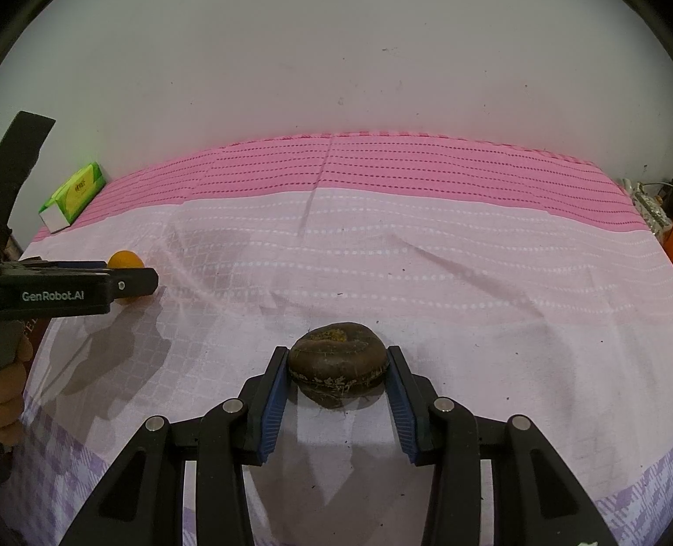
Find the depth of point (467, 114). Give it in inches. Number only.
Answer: 11.0
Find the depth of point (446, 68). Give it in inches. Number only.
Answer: 9.5
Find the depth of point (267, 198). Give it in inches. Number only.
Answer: 9.1
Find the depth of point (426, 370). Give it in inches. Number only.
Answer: 4.6
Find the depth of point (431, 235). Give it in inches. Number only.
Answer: 7.1
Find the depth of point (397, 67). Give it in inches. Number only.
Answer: 10.0
